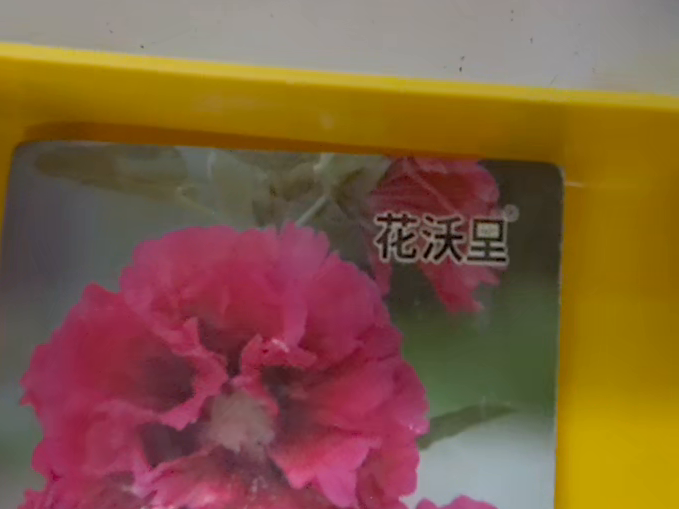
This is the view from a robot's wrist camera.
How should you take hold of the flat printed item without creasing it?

Grip it lightly by an edge and lift it slowly without bending it.

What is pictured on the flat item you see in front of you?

Pink ruffled flowers

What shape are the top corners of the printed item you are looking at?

They are rounded.

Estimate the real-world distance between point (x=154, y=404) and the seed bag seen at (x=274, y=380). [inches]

0.9

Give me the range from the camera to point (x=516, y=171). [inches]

5.1

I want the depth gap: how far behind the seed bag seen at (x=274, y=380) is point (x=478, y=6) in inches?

5.8

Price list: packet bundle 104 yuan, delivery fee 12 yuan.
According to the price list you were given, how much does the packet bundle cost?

104 yuan

